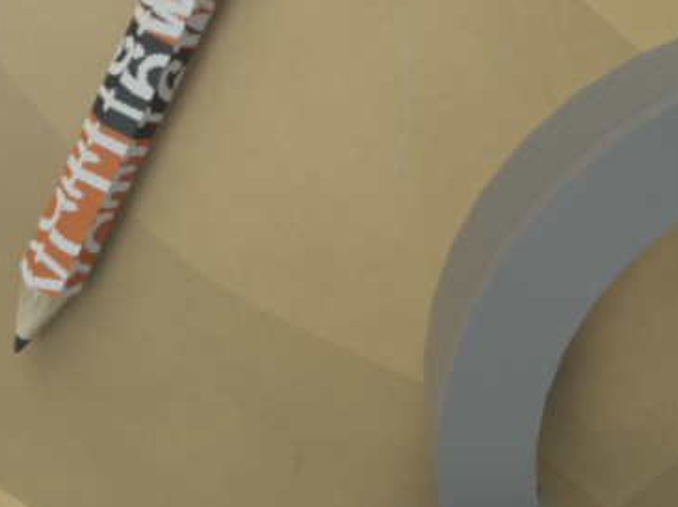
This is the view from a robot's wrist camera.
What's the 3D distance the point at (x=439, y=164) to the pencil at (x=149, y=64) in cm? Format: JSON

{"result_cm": 4.0}

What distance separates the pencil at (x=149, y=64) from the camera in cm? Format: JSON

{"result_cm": 13.5}

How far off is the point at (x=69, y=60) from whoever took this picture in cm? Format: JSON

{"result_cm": 14.3}

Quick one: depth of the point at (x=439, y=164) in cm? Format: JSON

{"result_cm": 14.8}

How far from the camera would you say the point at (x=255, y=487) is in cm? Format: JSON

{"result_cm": 16.5}

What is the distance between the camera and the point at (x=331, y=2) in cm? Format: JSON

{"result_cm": 14.0}

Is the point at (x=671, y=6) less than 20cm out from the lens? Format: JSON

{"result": true}

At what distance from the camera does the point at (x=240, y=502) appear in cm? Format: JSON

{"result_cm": 16.6}

